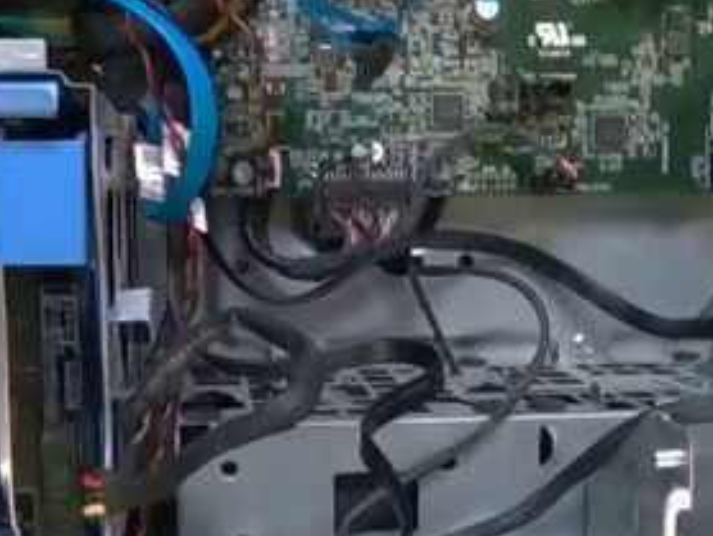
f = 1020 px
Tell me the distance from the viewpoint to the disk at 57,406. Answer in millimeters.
216
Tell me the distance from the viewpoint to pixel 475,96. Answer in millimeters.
362
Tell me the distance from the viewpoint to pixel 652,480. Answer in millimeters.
238
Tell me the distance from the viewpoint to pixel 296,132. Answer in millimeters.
351
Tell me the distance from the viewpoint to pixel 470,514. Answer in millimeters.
287
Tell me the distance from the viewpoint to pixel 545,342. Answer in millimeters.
375
